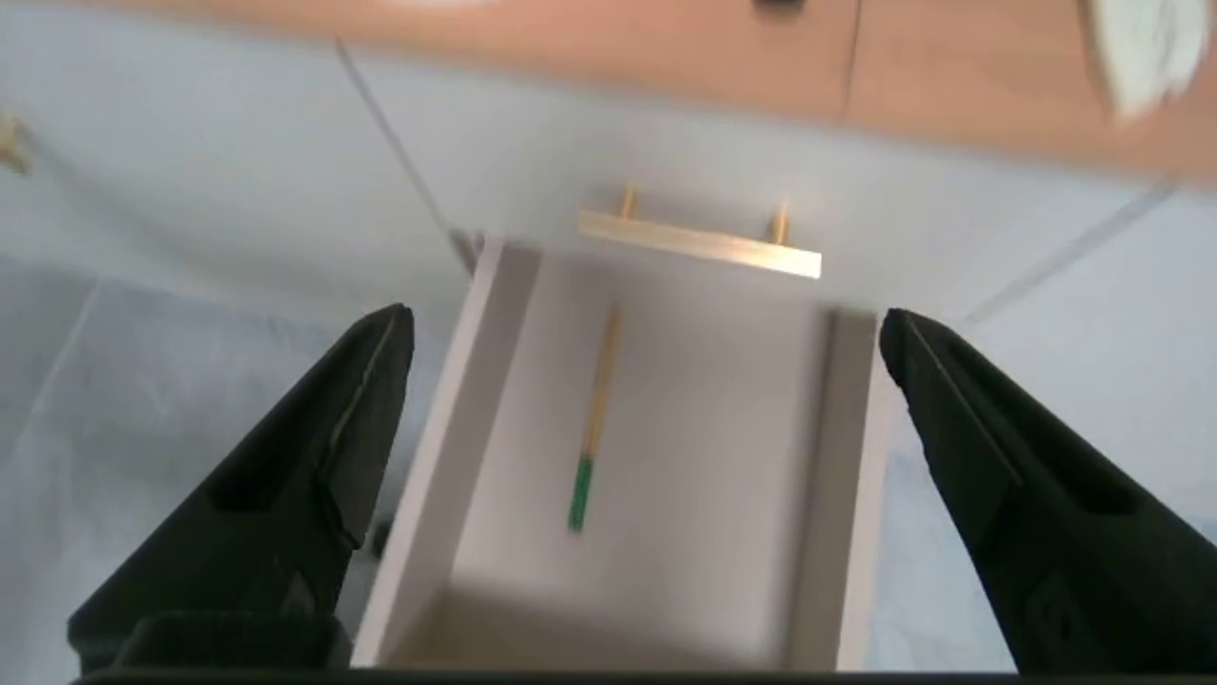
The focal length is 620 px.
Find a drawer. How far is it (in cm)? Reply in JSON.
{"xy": [712, 573], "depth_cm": 57.4}
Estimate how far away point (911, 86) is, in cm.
25.0
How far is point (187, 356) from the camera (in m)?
1.051
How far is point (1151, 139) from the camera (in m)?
0.236
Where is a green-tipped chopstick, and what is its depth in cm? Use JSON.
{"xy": [615, 313], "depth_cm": 63.1}
